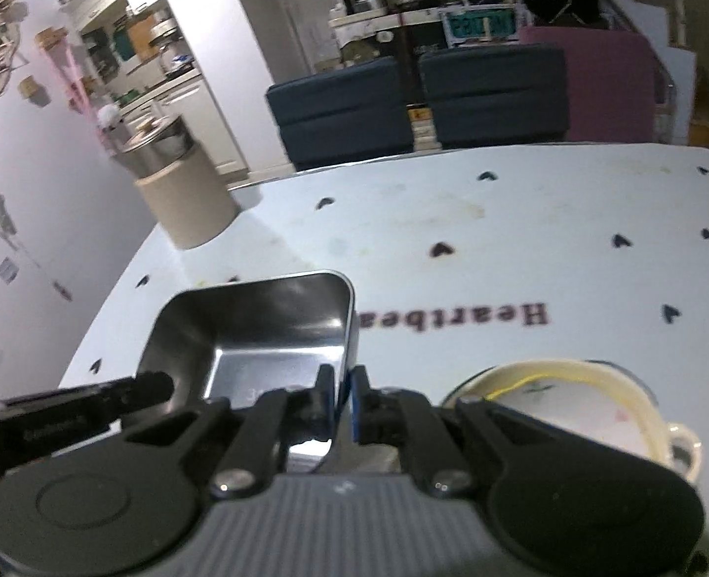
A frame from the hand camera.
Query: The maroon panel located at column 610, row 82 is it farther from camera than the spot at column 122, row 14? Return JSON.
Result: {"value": false}
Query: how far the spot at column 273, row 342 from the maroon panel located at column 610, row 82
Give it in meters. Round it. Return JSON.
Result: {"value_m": 2.0}
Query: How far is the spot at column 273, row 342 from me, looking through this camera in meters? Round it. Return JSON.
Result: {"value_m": 0.2}
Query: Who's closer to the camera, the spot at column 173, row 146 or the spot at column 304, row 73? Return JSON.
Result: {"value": "spot at column 173, row 146"}
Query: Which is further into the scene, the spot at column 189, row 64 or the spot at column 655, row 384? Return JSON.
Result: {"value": "spot at column 189, row 64"}
